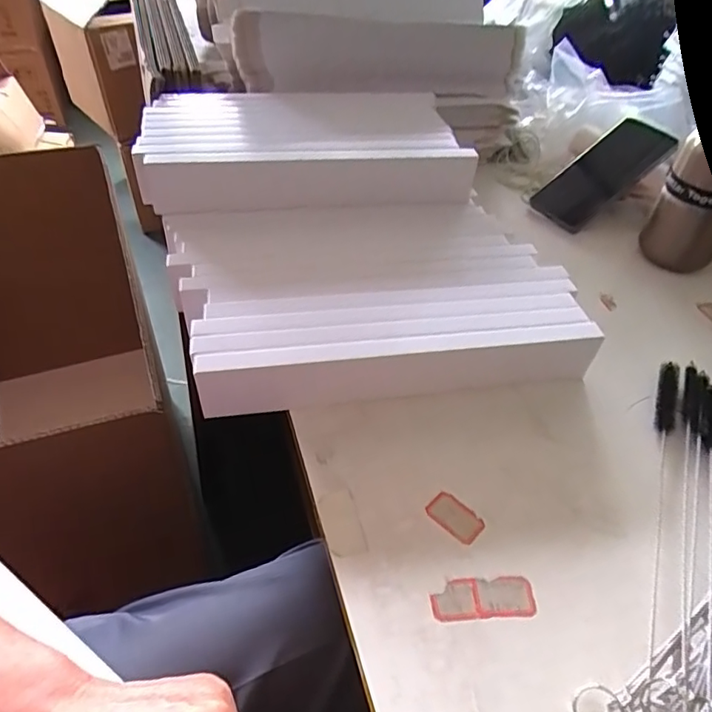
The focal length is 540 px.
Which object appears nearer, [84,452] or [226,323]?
[226,323]

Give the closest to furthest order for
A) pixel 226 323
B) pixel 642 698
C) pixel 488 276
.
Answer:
pixel 642 698, pixel 226 323, pixel 488 276

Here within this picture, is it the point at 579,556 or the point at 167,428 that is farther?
the point at 167,428

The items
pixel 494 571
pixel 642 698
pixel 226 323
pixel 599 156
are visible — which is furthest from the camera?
pixel 599 156

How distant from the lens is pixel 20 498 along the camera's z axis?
0.491 meters

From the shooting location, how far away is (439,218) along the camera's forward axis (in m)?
0.526

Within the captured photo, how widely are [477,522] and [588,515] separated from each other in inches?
2.95

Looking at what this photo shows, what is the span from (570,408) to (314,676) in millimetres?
270

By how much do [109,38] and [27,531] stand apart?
1.353 meters

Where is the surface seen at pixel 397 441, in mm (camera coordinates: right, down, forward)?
(31, 63, 401)

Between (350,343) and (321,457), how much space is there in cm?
8.5

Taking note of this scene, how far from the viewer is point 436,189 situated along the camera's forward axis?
0.532 metres

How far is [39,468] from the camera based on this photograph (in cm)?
48.9

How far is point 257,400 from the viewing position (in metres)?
0.404

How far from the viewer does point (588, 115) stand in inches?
26.38

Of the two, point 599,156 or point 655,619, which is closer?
point 655,619

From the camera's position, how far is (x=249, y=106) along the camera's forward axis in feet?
1.944

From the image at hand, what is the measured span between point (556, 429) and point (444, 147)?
0.920ft

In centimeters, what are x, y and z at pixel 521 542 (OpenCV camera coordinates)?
(10.7, 12.1, 35.1)

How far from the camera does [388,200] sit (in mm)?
536

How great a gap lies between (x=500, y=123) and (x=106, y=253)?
741 mm

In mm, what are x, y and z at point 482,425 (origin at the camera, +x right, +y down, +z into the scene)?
(97, 53, 416)

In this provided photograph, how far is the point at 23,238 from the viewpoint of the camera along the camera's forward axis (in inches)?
38.18
